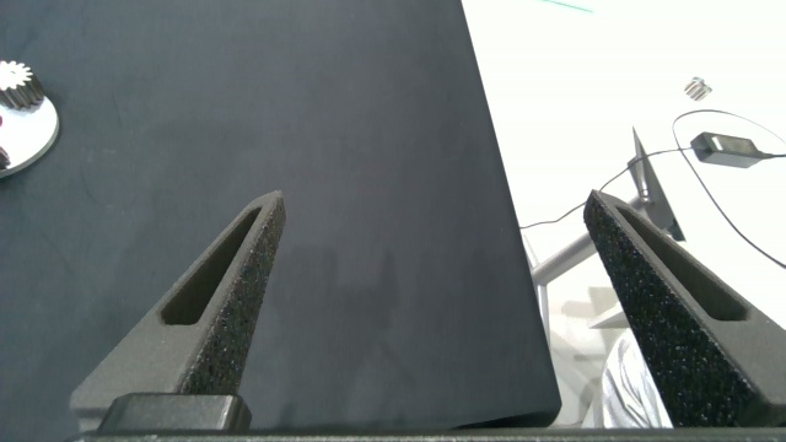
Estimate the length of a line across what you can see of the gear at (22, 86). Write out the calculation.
Real span ≈ 4.4 cm
Endpoints: (22, 64), (22, 107)
Span in pixels = 107 - 64 = 43 px
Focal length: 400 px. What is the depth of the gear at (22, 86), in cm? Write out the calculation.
Distance = focal length · real span / span in pixels = 400 · 4.4 / 43 = 40.9 cm
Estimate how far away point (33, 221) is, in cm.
37.3
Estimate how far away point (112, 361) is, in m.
0.069
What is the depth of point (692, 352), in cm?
7.9
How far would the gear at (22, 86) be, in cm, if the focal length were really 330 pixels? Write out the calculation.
Distance = focal length · real span / span in pixels = 330 · 4.4 / 43 = 33.8 cm
